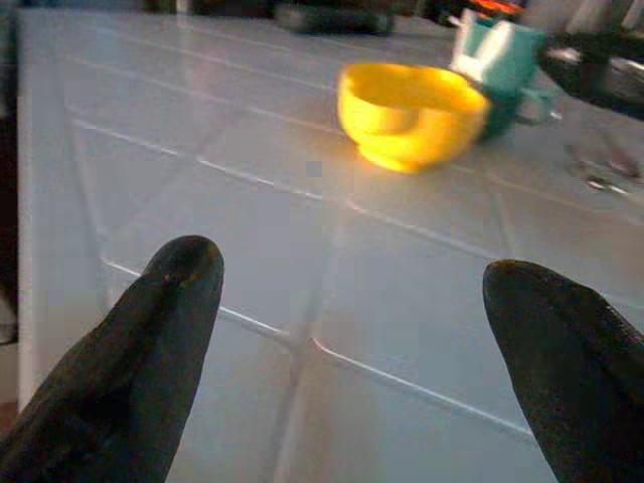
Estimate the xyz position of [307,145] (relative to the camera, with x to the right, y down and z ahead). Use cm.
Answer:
(-1.5, -7.3, 31.3)

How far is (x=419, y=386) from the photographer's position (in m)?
0.160

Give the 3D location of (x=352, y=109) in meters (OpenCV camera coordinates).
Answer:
(0.017, -0.085, 0.266)

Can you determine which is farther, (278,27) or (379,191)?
(278,27)

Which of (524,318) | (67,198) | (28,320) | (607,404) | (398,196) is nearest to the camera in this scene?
(607,404)

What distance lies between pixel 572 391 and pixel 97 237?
0.674ft

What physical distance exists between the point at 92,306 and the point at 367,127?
0.184 metres

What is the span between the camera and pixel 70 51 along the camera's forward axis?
1.341 ft

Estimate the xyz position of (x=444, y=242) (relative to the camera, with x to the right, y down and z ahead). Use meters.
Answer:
(0.070, 0.001, 0.241)

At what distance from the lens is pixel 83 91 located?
1.110 ft

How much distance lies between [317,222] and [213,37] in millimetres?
400

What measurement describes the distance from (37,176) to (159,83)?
17.3 centimetres

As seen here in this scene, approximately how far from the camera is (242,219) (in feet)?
0.752

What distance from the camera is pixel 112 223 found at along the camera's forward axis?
211 mm

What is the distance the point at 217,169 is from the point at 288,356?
0.494ft

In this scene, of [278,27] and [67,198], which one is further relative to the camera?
[278,27]

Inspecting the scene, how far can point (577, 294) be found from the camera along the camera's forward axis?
7.9 centimetres

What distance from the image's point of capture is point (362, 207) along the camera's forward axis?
25.7 centimetres

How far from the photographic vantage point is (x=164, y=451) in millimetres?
69

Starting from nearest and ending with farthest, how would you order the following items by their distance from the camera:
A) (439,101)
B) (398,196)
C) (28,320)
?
(28,320), (398,196), (439,101)

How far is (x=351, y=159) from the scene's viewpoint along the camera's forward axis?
30.6cm

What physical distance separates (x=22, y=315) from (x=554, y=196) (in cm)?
33.7

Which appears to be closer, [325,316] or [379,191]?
[325,316]
